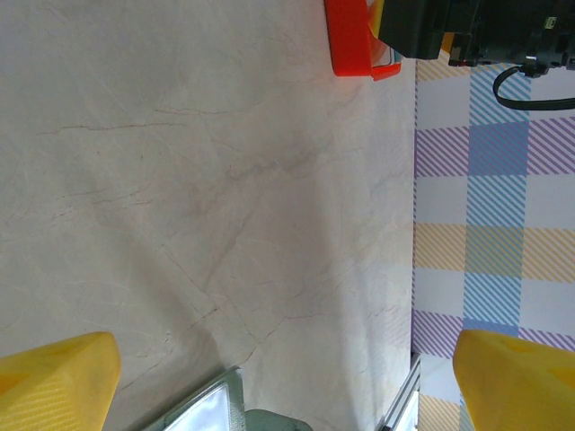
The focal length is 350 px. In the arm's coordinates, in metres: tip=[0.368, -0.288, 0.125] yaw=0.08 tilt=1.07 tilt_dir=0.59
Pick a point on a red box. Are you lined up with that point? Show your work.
Red box: pixel (355, 40)
Where the gripper would land if lowered straight down: (77, 300)
Gap right in the image ≈ 0.223 m
Gap up in the image ≈ 0.189 m
Image right, in the arm's axes = (cos(yaw), sin(yaw)) = (cos(0.08), sin(0.08)) = (0.997, 0.080)
Image up, in the arm's axes = (-sin(yaw), cos(yaw)) = (-0.080, 0.997)
Move = gap right * image right + gap up * image up = 0.223 * (0.997, 0.080) + 0.189 * (-0.080, 0.997) = (0.207, 0.206) m
New position = tip + move = (0.368, -0.288) + (0.207, 0.206) = (0.575, -0.082) m
Distance to move = sqrt(0.207^2 + 0.206^2) = 0.292 m
Lined up (within 0.02 m)? 0.292 >= 0.02, so no
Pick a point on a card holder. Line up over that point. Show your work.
Card holder: pixel (216, 411)
Where the gripper would land if lowered straight down: (77, 300)
Gap right in the image ≈ 0.077 m
Gap up in the image ≈ -0.081 m
Image right, in the arm's axes = (cos(yaw), sin(yaw)) = (cos(0.08), sin(0.08)) = (0.997, 0.080)
Image up, in the arm's axes = (-sin(yaw), cos(yaw)) = (-0.080, 0.997)
Move = gap right * image right + gap up * image up = 0.077 * (0.997, 0.080) + (-0.081) * (-0.080, 0.997) = (0.083, -0.075) m
New position = tip + move = (0.368, -0.288) + (0.083, -0.075) = (0.451, -0.363) m
Distance to move = sqrt(0.083^2 + (-0.075)^2) = 0.112 m
Already lined up (within 0.02 m)? 0.112 >= 0.02, so no
